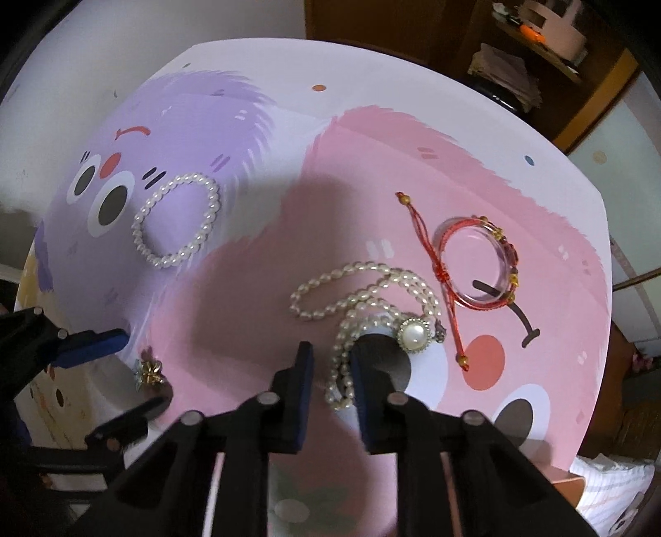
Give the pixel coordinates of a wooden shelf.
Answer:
[537, 62]

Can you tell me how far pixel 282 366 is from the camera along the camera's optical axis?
0.128 m

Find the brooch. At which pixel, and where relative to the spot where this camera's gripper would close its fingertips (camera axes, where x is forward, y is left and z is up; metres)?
(149, 372), offset (-0.007, 0.116, -0.019)

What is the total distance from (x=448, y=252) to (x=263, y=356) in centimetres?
12.4

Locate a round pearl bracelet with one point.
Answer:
(213, 207)

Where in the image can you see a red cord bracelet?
(444,248)

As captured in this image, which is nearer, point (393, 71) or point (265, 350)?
point (265, 350)

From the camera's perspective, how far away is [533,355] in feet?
0.422

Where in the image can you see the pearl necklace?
(372, 285)

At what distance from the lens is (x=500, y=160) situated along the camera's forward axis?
16.5 centimetres

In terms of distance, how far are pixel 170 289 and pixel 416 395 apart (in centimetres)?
16.0

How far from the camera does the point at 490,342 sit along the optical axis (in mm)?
131

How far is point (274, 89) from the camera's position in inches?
7.04

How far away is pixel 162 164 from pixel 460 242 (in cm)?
23.6

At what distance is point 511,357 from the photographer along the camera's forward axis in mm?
129

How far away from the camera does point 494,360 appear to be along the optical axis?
0.421 ft

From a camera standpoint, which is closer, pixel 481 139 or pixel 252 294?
pixel 252 294

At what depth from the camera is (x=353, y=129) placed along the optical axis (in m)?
0.165

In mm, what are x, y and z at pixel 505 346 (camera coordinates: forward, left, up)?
(130, -112, -40)

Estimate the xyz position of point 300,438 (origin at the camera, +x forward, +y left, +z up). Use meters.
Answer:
(0.068, 0.009, -0.048)

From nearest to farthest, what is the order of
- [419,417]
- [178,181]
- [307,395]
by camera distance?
1. [419,417]
2. [307,395]
3. [178,181]

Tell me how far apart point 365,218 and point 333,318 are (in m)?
0.062
